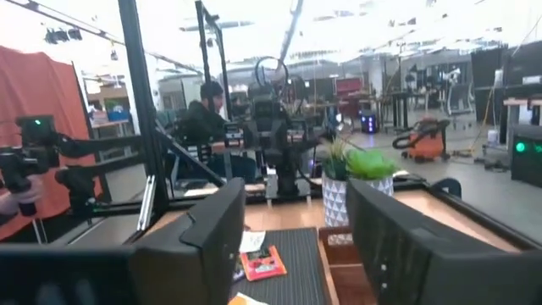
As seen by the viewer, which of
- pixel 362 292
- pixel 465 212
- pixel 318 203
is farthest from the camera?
pixel 318 203

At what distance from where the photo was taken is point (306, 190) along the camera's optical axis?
0.758 m

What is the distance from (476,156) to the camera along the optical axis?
330.3 centimetres

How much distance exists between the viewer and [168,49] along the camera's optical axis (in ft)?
12.349

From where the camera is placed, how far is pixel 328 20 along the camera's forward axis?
3.885m

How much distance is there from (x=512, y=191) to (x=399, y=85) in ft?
7.121

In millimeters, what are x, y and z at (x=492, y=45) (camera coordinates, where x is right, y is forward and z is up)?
(2979, 3643, 1434)

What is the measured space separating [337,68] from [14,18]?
369.1 cm

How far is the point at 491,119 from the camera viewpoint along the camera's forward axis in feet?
11.309

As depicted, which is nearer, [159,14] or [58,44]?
[58,44]

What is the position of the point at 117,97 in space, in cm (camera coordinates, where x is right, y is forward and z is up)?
(-200.0, 359.3, 73.0)

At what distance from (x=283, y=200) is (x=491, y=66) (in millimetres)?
3941

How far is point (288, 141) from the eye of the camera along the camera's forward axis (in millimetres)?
643

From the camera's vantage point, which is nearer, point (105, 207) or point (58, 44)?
point (105, 207)

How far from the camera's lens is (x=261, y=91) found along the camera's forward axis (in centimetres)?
69.5

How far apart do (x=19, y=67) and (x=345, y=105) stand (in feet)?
11.669

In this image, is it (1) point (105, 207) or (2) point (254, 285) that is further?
(1) point (105, 207)

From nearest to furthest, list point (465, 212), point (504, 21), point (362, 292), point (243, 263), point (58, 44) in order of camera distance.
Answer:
point (362, 292), point (243, 263), point (465, 212), point (58, 44), point (504, 21)

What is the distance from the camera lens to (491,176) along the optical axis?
282.2 cm

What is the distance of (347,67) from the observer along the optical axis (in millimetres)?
3996

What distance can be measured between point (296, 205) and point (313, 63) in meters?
3.563

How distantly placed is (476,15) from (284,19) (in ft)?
8.622

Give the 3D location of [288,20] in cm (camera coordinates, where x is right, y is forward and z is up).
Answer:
(26.1, 383.1, 183.9)
